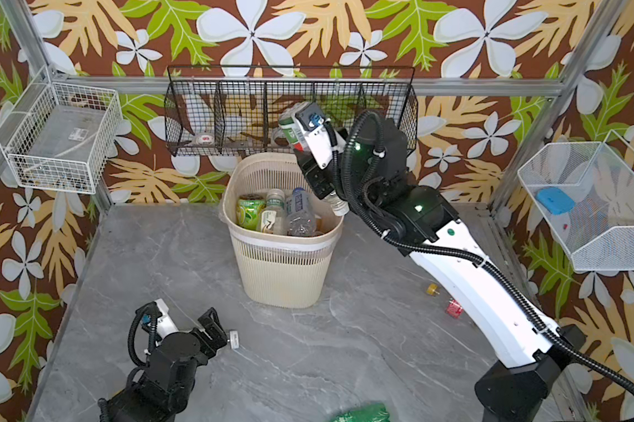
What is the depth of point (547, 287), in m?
1.037
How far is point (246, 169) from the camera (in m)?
0.918
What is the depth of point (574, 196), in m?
0.892
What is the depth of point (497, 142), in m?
1.089
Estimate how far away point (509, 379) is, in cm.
46.8
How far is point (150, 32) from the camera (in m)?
0.866
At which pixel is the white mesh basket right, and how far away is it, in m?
(605, 209), 0.834 m
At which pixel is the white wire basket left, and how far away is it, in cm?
(60, 135), 87.0 cm
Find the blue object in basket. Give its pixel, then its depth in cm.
(553, 199), 87.4 cm
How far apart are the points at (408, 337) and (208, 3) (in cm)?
84.7
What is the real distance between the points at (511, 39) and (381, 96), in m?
0.291
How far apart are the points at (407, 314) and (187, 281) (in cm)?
56.6
